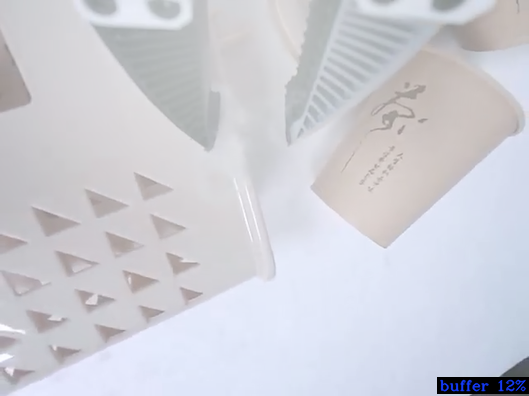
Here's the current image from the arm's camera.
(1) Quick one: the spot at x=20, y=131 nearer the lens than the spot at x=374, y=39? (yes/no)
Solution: No.
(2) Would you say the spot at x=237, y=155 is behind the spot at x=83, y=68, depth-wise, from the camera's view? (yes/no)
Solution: Yes.
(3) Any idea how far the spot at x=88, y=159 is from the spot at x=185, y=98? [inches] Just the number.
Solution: 1.9
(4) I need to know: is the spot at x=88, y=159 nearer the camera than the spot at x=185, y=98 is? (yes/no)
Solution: No.
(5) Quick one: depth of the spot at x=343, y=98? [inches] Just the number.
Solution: 4.6
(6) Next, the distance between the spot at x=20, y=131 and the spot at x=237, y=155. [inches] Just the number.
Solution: 3.0
